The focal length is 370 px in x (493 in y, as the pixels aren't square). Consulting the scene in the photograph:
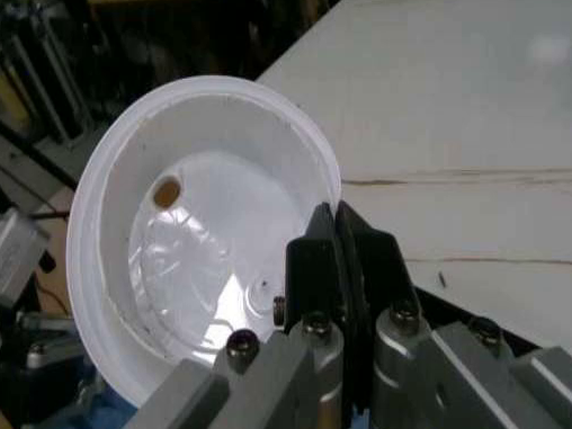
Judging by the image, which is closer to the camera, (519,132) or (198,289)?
(198,289)

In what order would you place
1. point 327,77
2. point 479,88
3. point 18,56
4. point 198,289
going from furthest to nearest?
point 18,56 → point 327,77 → point 479,88 → point 198,289

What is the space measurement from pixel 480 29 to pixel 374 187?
0.254m

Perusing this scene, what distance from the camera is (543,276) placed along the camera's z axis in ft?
0.777

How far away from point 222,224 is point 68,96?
9.390ft

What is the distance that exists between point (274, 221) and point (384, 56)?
0.384 metres

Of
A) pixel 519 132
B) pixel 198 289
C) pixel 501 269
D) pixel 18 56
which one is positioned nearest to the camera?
pixel 198 289

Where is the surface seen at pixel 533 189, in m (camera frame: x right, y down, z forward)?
(0.197, -0.015, 0.281)

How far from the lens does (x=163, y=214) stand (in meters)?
0.162

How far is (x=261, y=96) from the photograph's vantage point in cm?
16.2

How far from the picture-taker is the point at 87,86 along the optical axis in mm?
2544

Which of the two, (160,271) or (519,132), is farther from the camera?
(519,132)

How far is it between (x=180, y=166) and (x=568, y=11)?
48.7 cm

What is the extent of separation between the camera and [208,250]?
6.24 inches

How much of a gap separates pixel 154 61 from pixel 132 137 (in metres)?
2.201

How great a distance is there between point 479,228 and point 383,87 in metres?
0.208

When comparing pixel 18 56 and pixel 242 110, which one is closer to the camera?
pixel 242 110

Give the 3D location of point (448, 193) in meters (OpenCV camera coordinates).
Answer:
(0.140, -0.014, 0.306)

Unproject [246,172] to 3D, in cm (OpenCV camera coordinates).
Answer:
(-1.8, -1.5, 16.7)

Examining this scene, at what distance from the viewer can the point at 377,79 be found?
45.3 centimetres

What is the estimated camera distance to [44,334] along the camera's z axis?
27.1 centimetres

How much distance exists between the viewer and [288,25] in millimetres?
2152

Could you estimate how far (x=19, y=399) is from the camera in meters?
0.246
